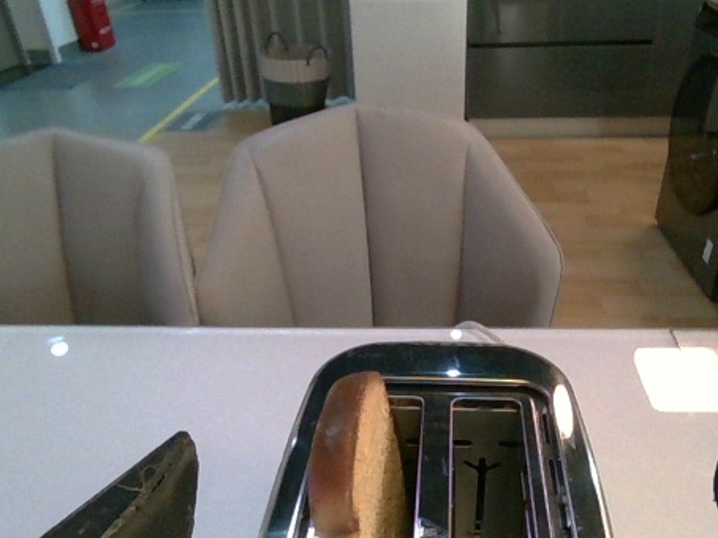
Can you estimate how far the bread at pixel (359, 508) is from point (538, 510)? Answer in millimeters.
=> 85 mm
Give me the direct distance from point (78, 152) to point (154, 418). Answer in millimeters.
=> 429 mm
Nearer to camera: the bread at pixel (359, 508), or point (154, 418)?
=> The bread at pixel (359, 508)
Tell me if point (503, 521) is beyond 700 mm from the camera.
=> No
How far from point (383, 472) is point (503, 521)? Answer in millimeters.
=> 119 mm
